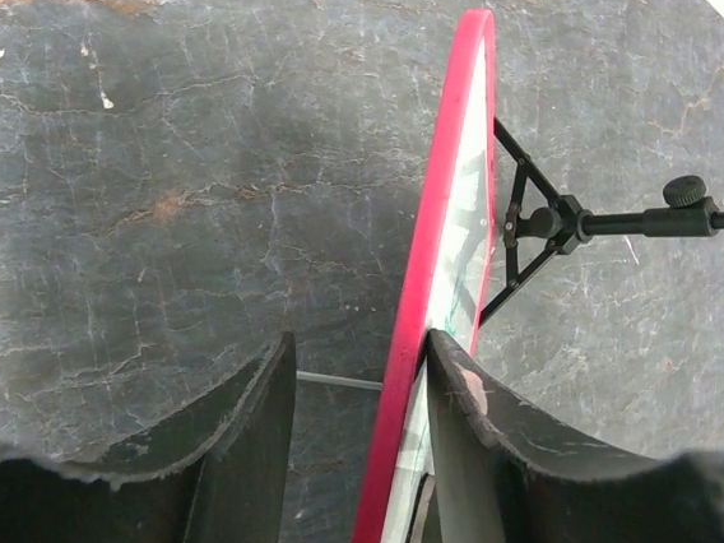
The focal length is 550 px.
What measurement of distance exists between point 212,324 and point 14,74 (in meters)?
0.148

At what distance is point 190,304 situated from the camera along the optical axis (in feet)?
0.956

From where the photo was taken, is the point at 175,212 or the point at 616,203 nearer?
the point at 175,212

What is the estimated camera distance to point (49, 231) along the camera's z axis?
251mm

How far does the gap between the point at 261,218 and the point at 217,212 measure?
0.027m

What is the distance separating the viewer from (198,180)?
292 millimetres

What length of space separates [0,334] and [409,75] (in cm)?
28.5

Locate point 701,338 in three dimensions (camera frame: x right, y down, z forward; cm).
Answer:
(41.9, 8.3, 67.2)

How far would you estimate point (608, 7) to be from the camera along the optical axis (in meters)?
0.522

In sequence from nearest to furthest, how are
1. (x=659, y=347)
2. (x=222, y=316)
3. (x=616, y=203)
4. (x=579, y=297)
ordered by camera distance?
(x=222, y=316), (x=579, y=297), (x=616, y=203), (x=659, y=347)

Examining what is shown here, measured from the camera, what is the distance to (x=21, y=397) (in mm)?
247

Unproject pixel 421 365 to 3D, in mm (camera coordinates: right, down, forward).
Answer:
(15, 24, 139)

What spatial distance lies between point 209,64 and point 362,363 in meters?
0.201

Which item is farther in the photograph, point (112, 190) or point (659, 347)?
point (659, 347)

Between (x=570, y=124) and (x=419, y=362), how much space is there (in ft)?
1.387

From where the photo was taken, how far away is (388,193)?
36.9 cm

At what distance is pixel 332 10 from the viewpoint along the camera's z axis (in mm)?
337

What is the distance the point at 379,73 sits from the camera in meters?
0.360

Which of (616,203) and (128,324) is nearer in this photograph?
(128,324)

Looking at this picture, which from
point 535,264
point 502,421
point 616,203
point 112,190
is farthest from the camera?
point 616,203

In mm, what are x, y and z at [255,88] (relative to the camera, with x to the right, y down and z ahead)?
(-60, -103, 309)

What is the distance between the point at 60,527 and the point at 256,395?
0.058m

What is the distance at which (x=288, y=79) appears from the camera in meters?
0.321
